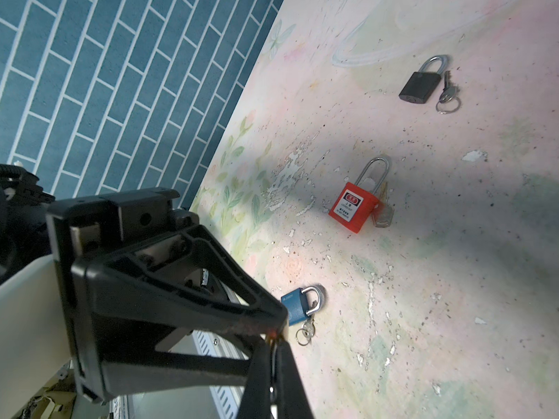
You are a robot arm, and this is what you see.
**Between the point at (350, 218) and the point at (271, 36), what's closest to the camera?
(A) the point at (350, 218)
(B) the point at (271, 36)**
(A)

**What is the depth value of the point at (481, 93)?
(A) 53.0 centimetres
(B) 24.2 centimetres**
(B)

**the depth at the point at (326, 79)?
(A) 20.5 centimetres
(B) 84.8 centimetres
(C) 41.7 centimetres**
(C)

**Please estimate how far the point at (376, 150) lies from the point at (394, 204).
(A) 4.7 centimetres
(B) 11.7 centimetres
(C) 7.4 centimetres
(D) 18.6 centimetres**
(C)

